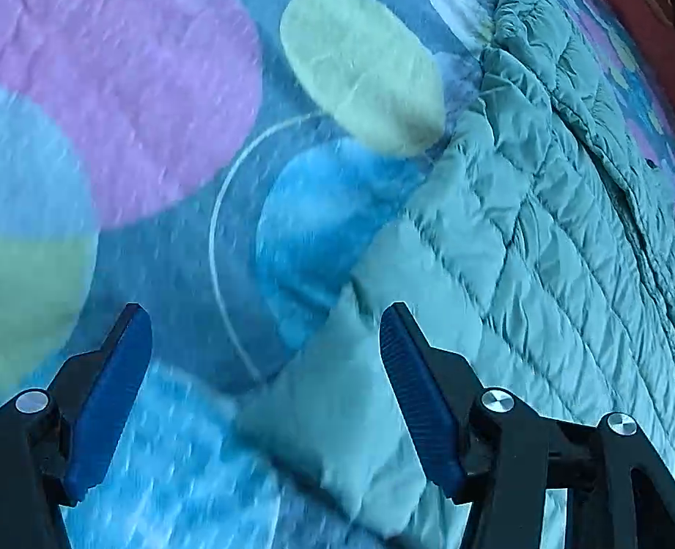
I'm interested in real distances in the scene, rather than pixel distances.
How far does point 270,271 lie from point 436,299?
0.210 ft

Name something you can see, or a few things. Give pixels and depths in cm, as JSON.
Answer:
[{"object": "bedspread", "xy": [32, 92], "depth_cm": 11.2}]

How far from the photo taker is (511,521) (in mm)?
55

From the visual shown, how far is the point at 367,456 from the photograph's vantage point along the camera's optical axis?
13.4 cm

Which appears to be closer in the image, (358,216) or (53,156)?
(53,156)

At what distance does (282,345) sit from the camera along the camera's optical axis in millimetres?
145

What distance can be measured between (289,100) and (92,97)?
7.9cm

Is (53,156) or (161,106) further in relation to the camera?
(161,106)

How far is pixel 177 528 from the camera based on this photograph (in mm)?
108

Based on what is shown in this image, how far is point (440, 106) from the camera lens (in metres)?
0.235

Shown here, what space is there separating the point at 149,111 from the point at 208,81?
0.029 metres

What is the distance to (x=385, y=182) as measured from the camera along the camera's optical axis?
19.3cm

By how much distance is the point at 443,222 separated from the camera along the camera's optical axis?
0.185m

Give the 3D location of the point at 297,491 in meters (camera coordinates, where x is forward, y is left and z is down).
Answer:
(0.131, 0.010, 0.069)

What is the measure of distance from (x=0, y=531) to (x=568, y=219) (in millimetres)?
296

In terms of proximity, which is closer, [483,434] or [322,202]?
[483,434]

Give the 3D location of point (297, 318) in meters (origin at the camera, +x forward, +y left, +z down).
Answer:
(0.151, 0.013, 0.015)

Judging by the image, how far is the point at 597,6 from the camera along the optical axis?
84.4 centimetres
